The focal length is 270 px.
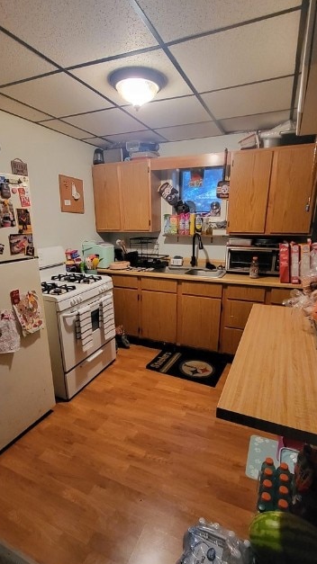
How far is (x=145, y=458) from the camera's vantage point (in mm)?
1689

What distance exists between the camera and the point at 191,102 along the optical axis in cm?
225

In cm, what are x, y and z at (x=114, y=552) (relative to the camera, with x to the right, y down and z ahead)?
(-20, 127, 118)

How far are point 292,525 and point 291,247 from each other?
215 centimetres

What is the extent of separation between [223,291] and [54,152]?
229 centimetres

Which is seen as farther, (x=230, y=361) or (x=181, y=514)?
(x=230, y=361)

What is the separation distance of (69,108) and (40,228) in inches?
44.1

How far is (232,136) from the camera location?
3.14 m

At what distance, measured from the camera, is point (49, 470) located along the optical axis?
62.6 inches

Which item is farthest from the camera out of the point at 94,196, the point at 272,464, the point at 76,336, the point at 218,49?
the point at 94,196

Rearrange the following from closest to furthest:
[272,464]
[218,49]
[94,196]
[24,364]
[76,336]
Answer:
1. [272,464]
2. [218,49]
3. [24,364]
4. [76,336]
5. [94,196]

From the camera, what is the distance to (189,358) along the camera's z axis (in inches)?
117

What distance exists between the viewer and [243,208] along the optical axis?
288 centimetres

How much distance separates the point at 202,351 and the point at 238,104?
7.74ft

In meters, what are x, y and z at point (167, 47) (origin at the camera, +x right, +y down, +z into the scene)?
(0.04, -1.23, 1.54)

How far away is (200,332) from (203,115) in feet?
6.80

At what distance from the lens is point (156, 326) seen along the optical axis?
317 centimetres

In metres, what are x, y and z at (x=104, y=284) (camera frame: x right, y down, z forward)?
(-0.51, 0.04, 2.60)

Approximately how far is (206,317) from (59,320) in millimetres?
1529

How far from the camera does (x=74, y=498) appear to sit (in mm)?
1427

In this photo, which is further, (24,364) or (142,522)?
(24,364)

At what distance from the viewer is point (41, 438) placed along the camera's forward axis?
1.84 m

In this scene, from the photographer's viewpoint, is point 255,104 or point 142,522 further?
point 255,104
